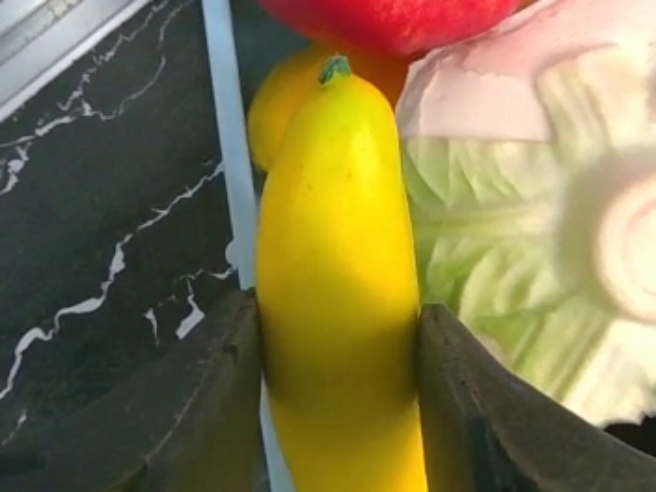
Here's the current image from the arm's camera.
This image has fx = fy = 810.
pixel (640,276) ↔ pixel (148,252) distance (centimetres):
15.8
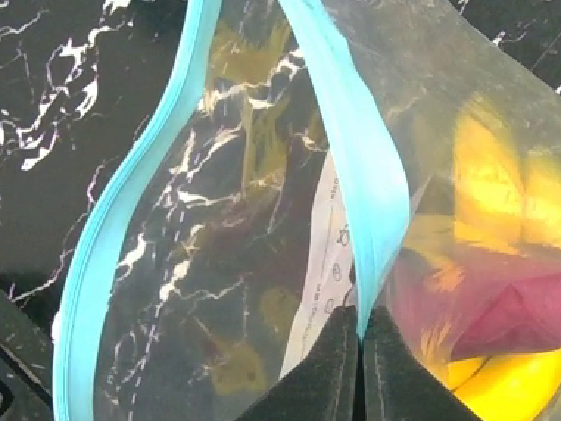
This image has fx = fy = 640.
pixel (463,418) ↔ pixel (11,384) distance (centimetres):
41.0
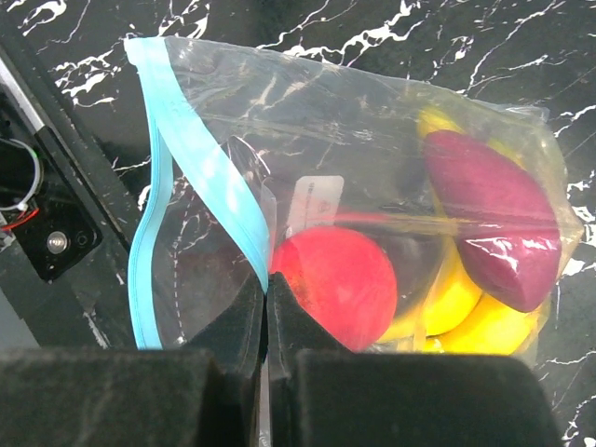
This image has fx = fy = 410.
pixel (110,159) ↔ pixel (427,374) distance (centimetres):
37.4
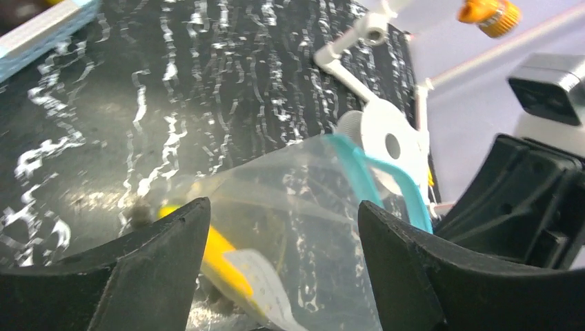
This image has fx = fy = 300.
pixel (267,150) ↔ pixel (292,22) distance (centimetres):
29.2
